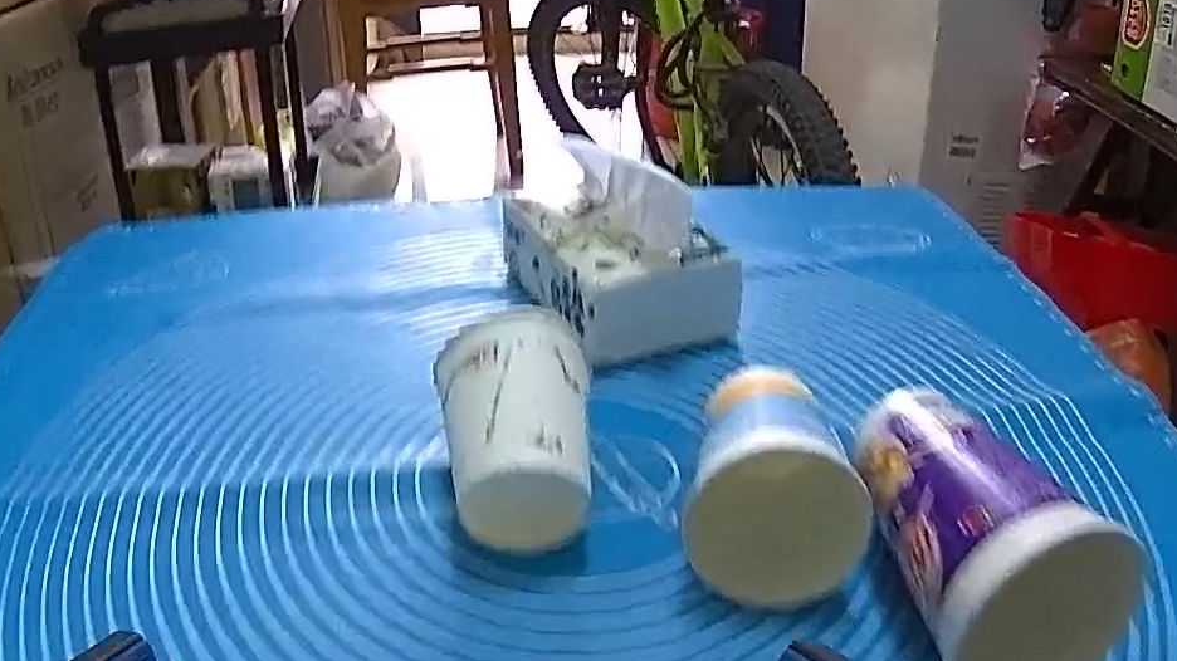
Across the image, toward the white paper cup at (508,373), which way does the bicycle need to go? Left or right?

left

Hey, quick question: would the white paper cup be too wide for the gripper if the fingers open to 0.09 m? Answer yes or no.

no

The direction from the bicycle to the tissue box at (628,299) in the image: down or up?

down

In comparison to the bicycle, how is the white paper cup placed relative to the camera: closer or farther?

closer

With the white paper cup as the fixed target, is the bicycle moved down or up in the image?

down

